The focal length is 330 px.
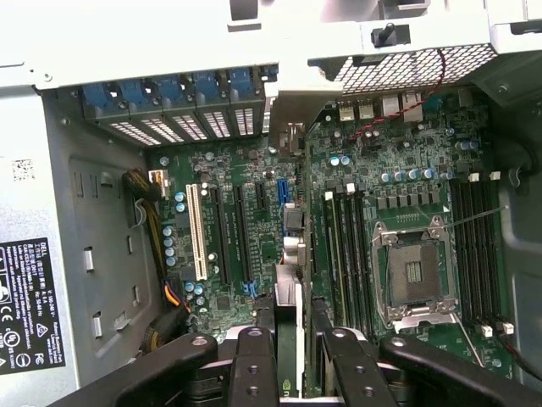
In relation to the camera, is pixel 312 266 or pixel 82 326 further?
pixel 312 266

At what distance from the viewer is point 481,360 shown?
319mm

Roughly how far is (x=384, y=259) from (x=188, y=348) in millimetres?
254

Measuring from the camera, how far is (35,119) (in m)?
0.161

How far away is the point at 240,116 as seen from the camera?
0.767 ft

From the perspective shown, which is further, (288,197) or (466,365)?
(288,197)

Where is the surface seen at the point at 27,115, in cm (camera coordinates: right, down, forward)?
(-11.9, -4.5, 16.1)

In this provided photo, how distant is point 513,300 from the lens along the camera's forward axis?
31.3 centimetres

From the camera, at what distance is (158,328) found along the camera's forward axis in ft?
0.793

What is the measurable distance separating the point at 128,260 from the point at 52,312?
8.3 cm

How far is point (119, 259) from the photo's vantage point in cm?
23.1

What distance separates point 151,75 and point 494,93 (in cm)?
25.6

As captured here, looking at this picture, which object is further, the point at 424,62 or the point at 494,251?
the point at 494,251

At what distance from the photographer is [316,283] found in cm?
31.2

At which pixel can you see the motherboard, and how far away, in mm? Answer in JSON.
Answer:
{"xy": [229, 229], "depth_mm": 308}

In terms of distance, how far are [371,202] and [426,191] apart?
54mm

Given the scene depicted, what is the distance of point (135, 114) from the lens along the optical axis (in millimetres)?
199

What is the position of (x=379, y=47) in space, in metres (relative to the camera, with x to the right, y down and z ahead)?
(0.054, -0.079, 0.163)
